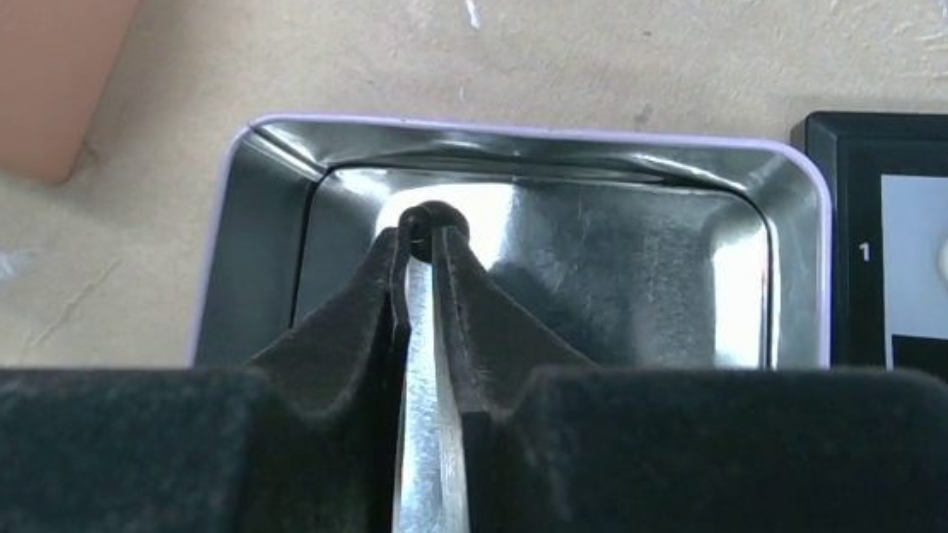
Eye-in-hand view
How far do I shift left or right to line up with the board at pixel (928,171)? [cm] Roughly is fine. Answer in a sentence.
Lining my fingers up with the board at pixel (928,171) takes a sideways move of 11 centimeters right.
